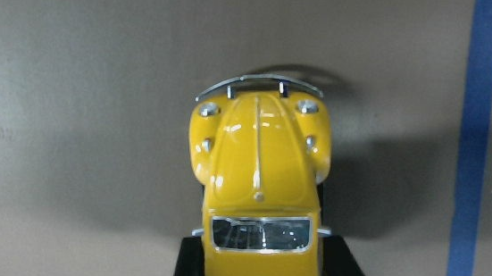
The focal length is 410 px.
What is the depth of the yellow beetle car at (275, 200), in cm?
12.6
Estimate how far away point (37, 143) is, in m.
0.168
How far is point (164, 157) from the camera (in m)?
0.166
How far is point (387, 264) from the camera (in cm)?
16.8
